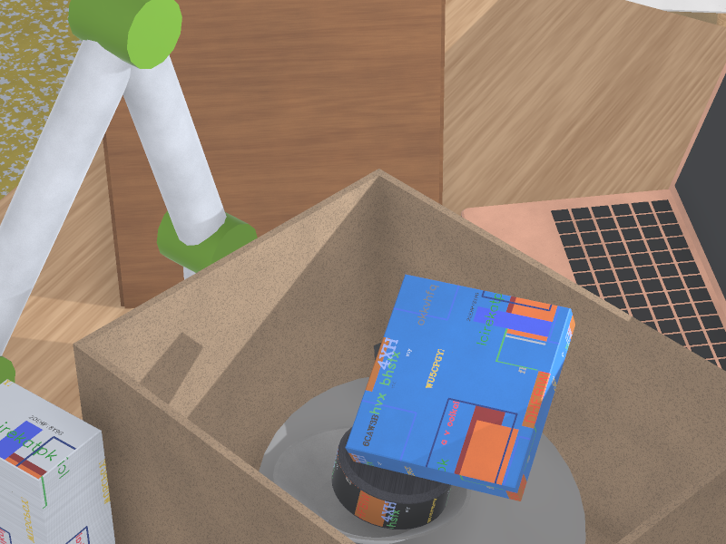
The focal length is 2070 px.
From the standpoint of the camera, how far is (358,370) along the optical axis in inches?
66.99

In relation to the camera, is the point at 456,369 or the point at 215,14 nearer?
the point at 456,369

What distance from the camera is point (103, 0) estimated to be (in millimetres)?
1454

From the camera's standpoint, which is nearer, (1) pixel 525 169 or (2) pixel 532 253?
(2) pixel 532 253

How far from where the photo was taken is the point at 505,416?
141.0 cm

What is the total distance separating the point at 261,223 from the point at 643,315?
13.38 inches

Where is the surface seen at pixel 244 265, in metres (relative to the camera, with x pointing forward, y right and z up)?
(1.533, -0.088, 0.005)

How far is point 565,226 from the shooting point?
189.1 cm

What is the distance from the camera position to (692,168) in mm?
1893

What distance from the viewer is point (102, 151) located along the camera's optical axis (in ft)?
6.617

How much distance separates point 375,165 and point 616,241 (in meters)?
0.260

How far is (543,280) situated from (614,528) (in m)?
0.212

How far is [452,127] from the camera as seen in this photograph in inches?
80.43

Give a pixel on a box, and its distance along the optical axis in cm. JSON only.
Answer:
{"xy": [462, 386], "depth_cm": 142.7}

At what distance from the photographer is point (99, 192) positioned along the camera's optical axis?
6.442ft

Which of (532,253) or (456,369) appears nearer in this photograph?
(456,369)

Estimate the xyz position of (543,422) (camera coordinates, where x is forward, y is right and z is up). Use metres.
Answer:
(1.426, 0.124, -0.104)

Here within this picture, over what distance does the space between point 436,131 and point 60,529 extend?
1.625ft
